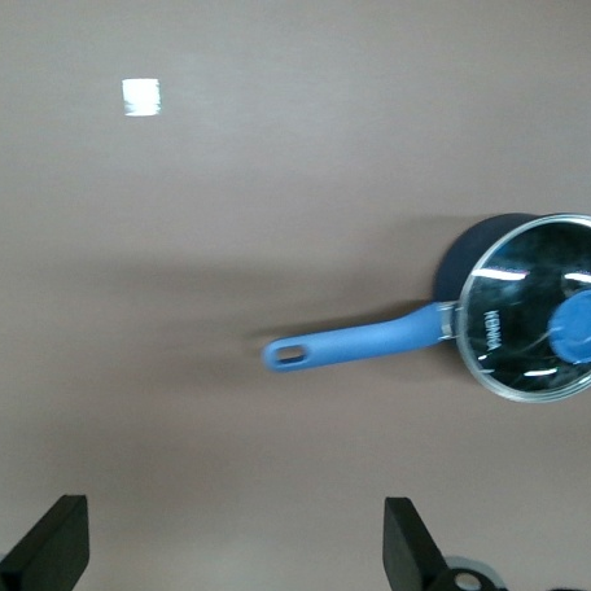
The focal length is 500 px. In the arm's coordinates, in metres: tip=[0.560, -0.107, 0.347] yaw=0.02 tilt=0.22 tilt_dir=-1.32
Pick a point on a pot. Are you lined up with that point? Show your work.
Pot: at (544, 310)
Going straight down, the gripper lands at: (239, 273)
Error right in the image: about 0.263 m
Error up in the image: about -0.021 m
Image right, in the arm's axes = (cos(yaw), sin(yaw)) = (cos(0.02), sin(0.02)) = (1.000, 0.020)
Image up, in the arm's axes = (-sin(yaw), cos(yaw)) = (-0.020, 1.000)
Move = error right * image right + error up * image up = 0.263 * (1.000, 0.020) + (-0.021) * (-0.020, 1.000) = (0.263, -0.016) m
Goal = tip + move = (0.560, -0.107) + (0.263, -0.016) = (0.823, -0.123) m
Distance to move = sqrt(0.263^2 + (-0.016)^2) = 0.263 m
Lined up (within 0.02 m)? 0.263 >= 0.02, so no
